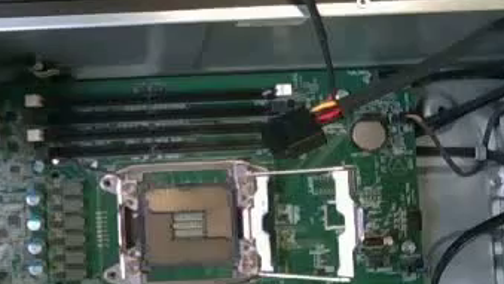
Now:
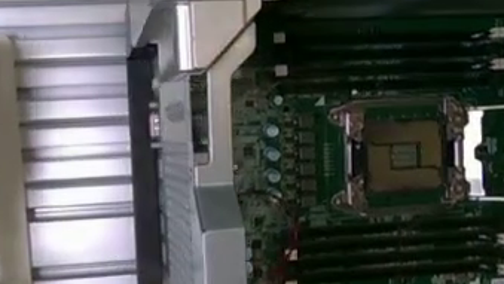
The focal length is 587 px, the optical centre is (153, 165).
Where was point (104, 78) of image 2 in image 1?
out of view
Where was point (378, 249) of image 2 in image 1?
out of view
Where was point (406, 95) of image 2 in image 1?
[190, 159]
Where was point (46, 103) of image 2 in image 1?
out of view
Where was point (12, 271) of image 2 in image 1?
out of view
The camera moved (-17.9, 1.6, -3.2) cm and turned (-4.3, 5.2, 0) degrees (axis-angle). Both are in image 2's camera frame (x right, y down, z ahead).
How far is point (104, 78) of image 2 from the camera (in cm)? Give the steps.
Same point in image 1: out of view, so can't triangulate
Depth by eye ≈ 38.9 cm
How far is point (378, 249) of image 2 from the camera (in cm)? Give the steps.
Same point in image 1: out of view, so can't triangulate
Depth by eye ≈ 39.1 cm
